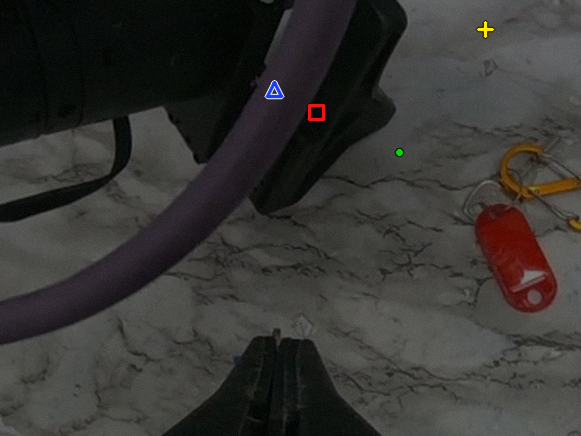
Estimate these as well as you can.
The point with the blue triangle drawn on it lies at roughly 11 cm from the camera.
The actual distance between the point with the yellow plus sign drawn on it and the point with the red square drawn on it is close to 14 cm.
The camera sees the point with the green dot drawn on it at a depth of 30 cm.
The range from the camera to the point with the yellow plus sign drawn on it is 31 cm.
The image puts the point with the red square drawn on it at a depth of 21 cm.
